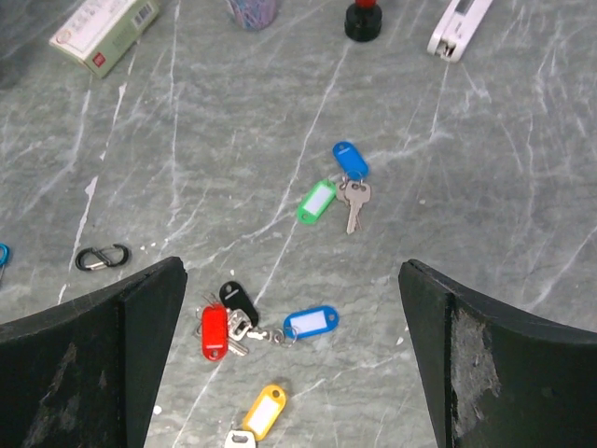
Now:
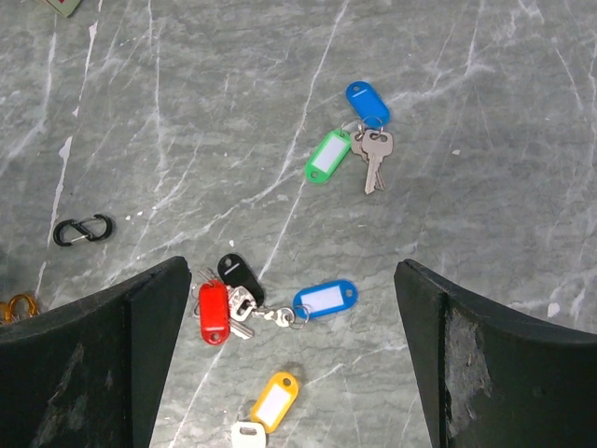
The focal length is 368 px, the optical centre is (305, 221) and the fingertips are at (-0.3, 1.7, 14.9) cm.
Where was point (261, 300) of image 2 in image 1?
[255, 322]
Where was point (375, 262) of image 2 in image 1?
[354, 291]
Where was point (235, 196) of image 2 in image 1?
[237, 232]
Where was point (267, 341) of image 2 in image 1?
[259, 358]
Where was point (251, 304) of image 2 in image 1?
[247, 325]
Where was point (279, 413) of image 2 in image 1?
[268, 423]
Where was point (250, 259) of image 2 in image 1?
[247, 287]
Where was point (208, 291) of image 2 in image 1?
[210, 313]
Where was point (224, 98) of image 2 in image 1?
[231, 150]
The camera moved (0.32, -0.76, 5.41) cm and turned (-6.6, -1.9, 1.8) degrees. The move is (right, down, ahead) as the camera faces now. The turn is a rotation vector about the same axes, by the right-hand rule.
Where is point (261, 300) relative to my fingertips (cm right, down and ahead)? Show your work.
Same point in image 1: (255, 322)
Lens distortion: small
Without the rotation = (255, 322) rotated by (6.6, 1.9, -1.8) degrees = (271, 279)
Parallax in y = 279 - 300 = -21 px
Pixels from centre = 279 - 221 = 58 px
Depth = (focal length * move down - pixels from centre * move ahead) / parallax = (368 * (-0.76) - 58 * 5.41) / (-21) = (-279.68 - 313.78) / (-21) = -593.46 / (-21) = 28.3 cm
Right of the camera = (x - centre x) * depth / focal length = (261 - 305) * 28.3 / 368 = -3.4 cm
Down from the camera = (y - centre y) * depth / focal length = (300 - 221) * 28.3 / 368 = 6.1 cm
From the fingertips = (right, down, depth) - fingertips = (-3.4, 6.1, 28.3) - (-0.3, 1.7, 14.9) = (-3.1, 4.4, 13.4) cm
Between the fingers? no
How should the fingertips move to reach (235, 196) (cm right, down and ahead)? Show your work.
Same point in image 1: (237, 232)
Lens distortion: small
Without the rotation = (237, 232) rotated by (6.6, 1.9, -1.8) degrees = (249, 192)
Parallax in x = 249 - 235 = 14 px
Pixels from centre = 249 - 305 = -56 px
Depth = (focal length * move right - pixels from centre * move ahead) / parallax = (368 * 0.32 - (-56) * 5.41) / 14 = (117.76 - (-302.96)) / 14 = 420.72 / 14 = 30.1 cm
Right of the camera = (x - centre x) * depth / focal length = (235 - 305) * 30.1 / 368 = -5.7 cm
Down from the camera = (y - centre y) * depth / focal length = (196 - 221) * 30.1 / 368 = -2.0 cm
From the fingertips = (right, down, depth) - fingertips = (-5.7, -2.0, 30.1) - (-0.3, 1.7, 14.9) = (-5.4, -3.7, 15.2) cm
Between the fingers? no
